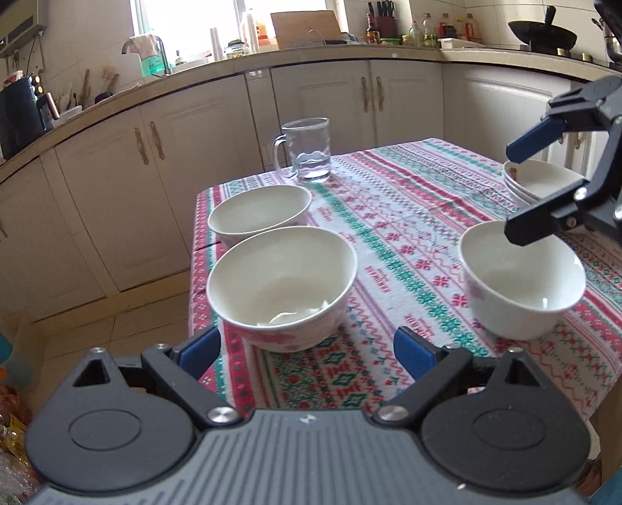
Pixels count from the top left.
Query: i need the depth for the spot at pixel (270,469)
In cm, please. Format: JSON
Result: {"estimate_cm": 4.0}
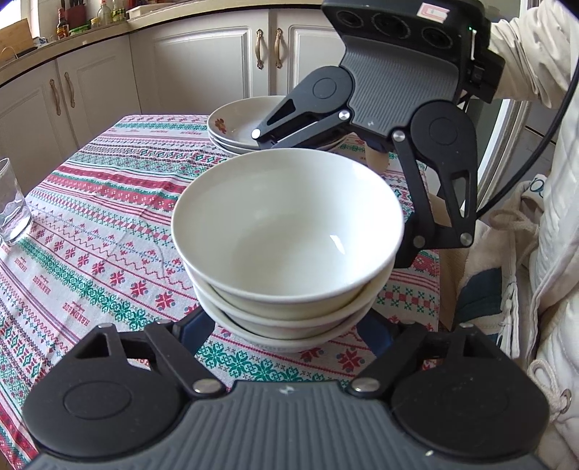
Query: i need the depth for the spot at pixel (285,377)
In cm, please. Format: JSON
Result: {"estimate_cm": 15.5}
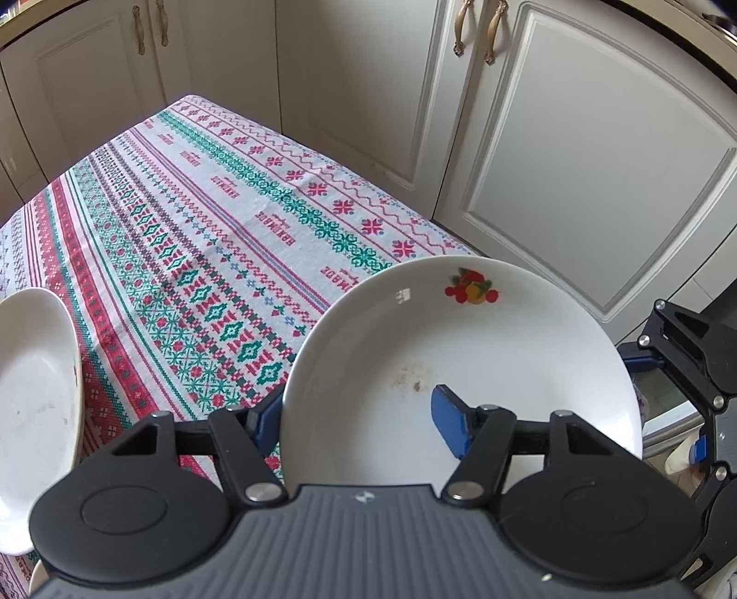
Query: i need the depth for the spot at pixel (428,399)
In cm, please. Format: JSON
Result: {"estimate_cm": 15.7}
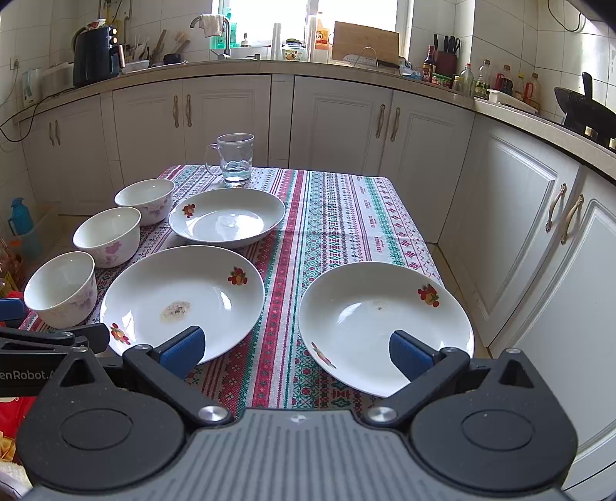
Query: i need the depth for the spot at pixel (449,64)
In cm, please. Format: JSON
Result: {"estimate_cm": 105.8}
